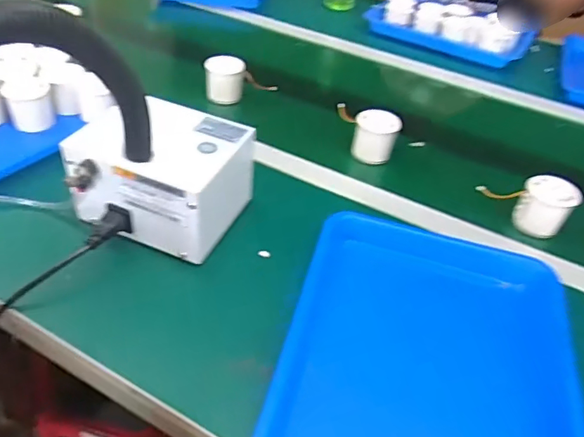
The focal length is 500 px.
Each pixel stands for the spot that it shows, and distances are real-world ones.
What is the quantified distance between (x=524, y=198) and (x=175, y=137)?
429mm

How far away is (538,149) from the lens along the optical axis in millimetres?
1003

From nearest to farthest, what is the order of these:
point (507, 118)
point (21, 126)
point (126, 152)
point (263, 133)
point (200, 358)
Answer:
point (126, 152)
point (200, 358)
point (21, 126)
point (263, 133)
point (507, 118)

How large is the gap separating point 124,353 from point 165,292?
8.4 centimetres

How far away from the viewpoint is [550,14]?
1336mm

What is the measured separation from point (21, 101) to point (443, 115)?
2.993 feet

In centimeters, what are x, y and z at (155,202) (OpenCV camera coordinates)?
(-13.6, -1.5, 49.4)

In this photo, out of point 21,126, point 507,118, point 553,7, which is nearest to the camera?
point 21,126

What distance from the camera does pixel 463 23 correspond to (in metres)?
1.045

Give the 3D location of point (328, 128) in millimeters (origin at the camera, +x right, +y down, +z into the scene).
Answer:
(55, -135, 762)

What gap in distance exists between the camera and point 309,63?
131.1 centimetres

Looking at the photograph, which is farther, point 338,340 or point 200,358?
point 200,358

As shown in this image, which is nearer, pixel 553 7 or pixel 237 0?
pixel 237 0

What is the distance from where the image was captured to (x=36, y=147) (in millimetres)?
669

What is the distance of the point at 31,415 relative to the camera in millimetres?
1050

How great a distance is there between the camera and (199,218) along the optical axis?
48.6 centimetres

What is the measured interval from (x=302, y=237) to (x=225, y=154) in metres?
0.134

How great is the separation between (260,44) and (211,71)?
0.577 metres

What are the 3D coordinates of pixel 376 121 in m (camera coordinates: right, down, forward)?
(0.114, -0.132, 0.693)

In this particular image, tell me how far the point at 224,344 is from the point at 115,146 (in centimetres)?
23.7

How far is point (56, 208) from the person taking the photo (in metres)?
0.562

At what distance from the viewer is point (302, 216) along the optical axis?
61.0cm

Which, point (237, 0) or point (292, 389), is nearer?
point (292, 389)
